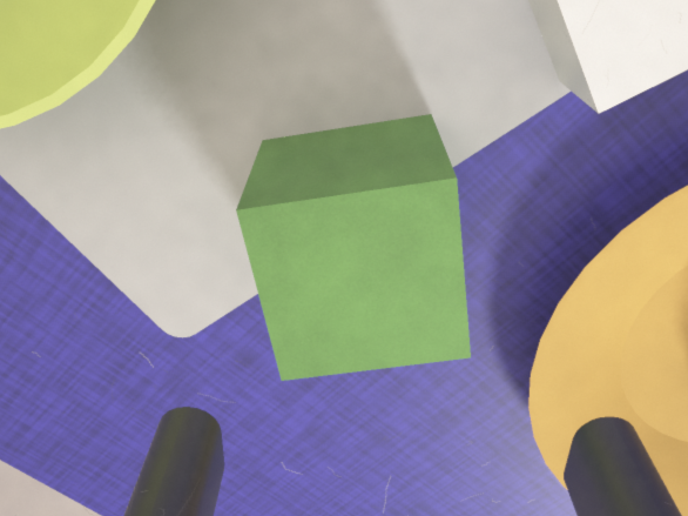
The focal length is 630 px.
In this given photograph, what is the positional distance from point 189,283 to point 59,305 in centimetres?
5.0

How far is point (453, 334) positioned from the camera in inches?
6.71

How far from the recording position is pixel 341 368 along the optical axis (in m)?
0.176

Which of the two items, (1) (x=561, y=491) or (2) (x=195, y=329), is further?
(1) (x=561, y=491)

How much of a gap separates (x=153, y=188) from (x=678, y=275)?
18.1cm

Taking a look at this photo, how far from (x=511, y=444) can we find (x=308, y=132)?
0.513 ft

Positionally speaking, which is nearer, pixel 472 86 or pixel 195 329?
pixel 472 86

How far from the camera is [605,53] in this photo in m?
0.154

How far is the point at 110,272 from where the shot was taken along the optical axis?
22.4cm

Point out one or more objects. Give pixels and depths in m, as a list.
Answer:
- block [625, 34]: 0.152 m
- cube [357, 248]: 0.158 m

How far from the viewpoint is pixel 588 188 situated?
0.684 feet

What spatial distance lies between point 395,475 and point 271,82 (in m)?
0.173

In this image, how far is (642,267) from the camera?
0.209 m

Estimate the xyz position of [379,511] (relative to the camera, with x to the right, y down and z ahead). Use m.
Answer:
(0.016, 0.114, 0.284)

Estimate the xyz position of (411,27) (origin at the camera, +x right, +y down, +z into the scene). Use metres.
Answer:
(0.019, -0.066, 0.184)

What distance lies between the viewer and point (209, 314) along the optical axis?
0.232 meters

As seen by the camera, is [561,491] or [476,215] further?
[561,491]

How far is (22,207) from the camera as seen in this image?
21.3 centimetres
